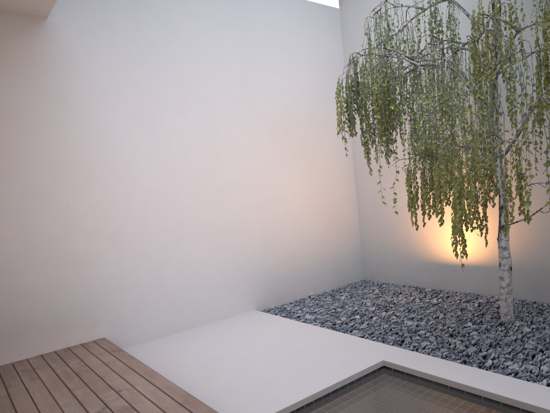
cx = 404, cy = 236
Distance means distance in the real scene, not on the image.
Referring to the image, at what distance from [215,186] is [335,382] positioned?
8.17ft

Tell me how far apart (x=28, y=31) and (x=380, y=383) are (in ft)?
11.7

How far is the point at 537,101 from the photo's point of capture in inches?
102

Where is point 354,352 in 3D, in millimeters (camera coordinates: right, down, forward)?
(-321, 808, 3166)

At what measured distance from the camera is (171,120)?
3.97 meters

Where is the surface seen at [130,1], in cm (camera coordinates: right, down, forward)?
(-227, -194, 372)

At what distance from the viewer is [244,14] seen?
442 centimetres

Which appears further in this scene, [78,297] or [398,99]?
[78,297]

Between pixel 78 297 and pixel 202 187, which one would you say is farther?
pixel 202 187

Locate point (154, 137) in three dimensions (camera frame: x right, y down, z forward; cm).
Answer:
(-214, -86, 388)

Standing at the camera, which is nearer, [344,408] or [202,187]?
[344,408]

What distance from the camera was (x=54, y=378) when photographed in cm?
286

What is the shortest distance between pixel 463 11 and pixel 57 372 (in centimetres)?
377

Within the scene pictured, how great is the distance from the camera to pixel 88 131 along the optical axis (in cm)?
354

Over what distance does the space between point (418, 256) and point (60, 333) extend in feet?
10.5

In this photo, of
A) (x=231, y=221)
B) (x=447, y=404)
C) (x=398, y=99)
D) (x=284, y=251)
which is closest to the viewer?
(x=447, y=404)

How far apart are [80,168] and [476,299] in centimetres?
349

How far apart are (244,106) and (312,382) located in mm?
2947

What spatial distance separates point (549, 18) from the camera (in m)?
2.37

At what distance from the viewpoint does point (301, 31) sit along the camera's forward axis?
16.1 feet

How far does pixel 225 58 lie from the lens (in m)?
4.30

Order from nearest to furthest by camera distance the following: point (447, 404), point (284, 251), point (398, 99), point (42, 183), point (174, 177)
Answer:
point (447, 404) → point (398, 99) → point (42, 183) → point (174, 177) → point (284, 251)

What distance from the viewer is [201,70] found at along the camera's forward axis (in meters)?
4.15
